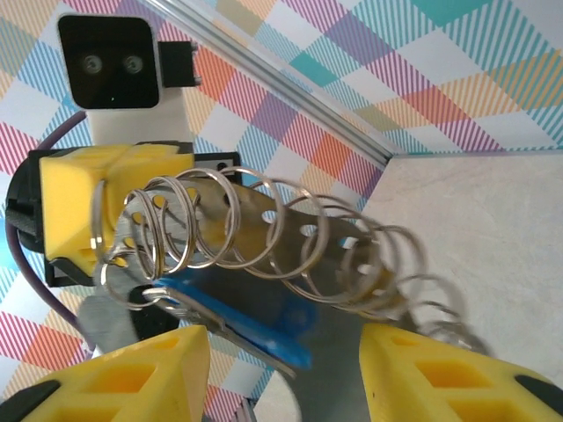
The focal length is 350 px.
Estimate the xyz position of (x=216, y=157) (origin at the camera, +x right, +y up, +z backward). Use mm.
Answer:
(-33, 30, -190)

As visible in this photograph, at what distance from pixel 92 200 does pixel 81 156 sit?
32mm

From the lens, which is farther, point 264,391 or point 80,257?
point 264,391

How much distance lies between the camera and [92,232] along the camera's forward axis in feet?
0.312

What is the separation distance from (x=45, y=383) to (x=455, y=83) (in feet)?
1.875

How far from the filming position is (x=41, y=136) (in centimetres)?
69.0

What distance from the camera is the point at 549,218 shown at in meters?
0.450

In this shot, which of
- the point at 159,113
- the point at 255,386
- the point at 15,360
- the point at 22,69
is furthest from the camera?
the point at 255,386

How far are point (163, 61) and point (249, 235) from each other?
0.371 ft

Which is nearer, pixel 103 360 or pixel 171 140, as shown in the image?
pixel 103 360

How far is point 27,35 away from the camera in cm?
66.1

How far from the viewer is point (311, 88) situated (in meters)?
0.775

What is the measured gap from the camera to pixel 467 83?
0.484 m

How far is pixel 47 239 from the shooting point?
0.358 ft

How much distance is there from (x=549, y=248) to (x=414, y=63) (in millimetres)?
308

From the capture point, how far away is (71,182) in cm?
10.1

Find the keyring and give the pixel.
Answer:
(236,220)

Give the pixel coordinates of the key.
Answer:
[255,325]

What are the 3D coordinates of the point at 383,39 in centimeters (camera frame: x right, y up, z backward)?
(15.2, 24.7, -48.9)
